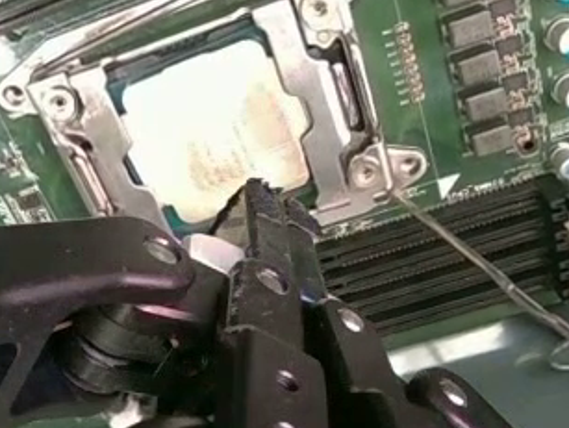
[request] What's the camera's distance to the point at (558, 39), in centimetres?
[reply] Somewhere near 18.9 centimetres.
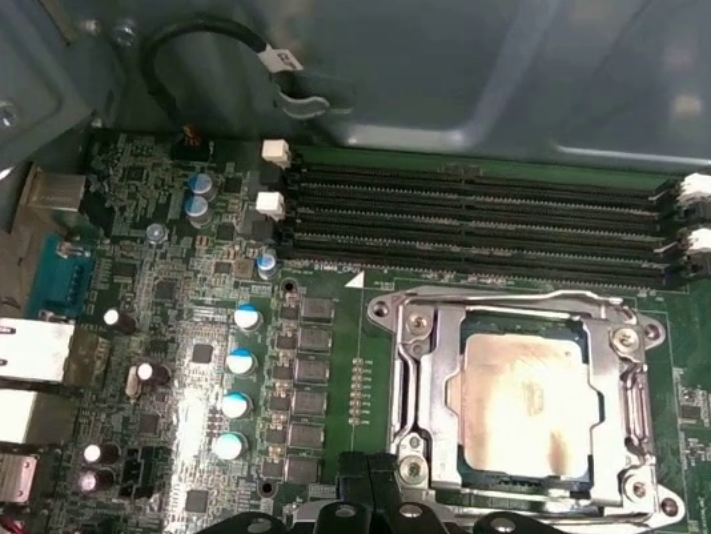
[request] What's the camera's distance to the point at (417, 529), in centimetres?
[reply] Somewhere near 10.4 centimetres.
